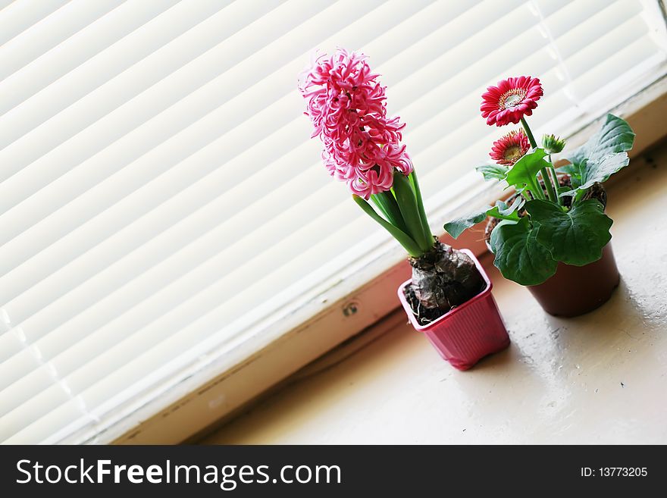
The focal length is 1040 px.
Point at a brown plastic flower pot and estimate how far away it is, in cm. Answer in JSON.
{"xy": [578, 286], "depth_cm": 95.4}
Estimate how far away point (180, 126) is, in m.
0.995
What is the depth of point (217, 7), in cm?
96.8
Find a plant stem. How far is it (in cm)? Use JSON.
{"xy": [543, 170], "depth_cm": 91.2}
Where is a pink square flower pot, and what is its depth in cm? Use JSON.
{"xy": [465, 327], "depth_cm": 96.9}
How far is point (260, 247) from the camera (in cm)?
105.8
